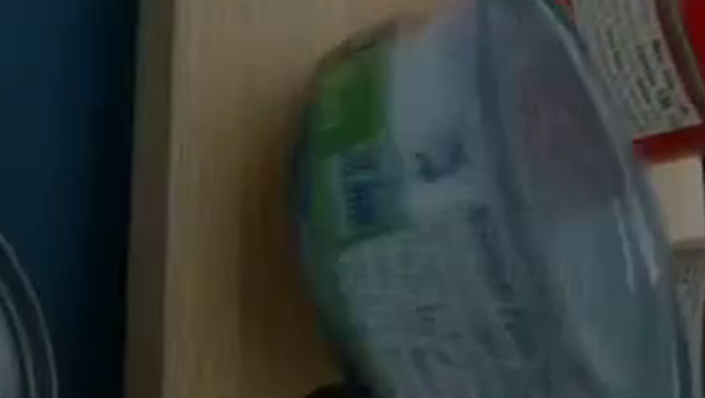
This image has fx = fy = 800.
Measured from the camera, is the surface at (70, 21) farther than the surface at (38, 354)? -> Yep
The surface at (236, 369) closer than 6 cm to the lens? -> Nope
What distance is the surface at (196, 386) from the camera at, in centimeters? Roughly is fine. -> Around 12 cm.
I'd like the distance from the camera to the green-labelled tin at (476, 233). I need it in centimeters. Roughly is fine. -> Estimated at 11 cm.
The surface at (340, 379): less than 30 cm from camera? -> Yep
Estimate the distance between the camera and the surface at (157, 233). I need it in centimeters. Roughly is fine. -> It's about 13 cm away.
camera to the surface at (510, 8) distance pls
I need it in centimeters. Roughly is fine. -> 12 cm or so.
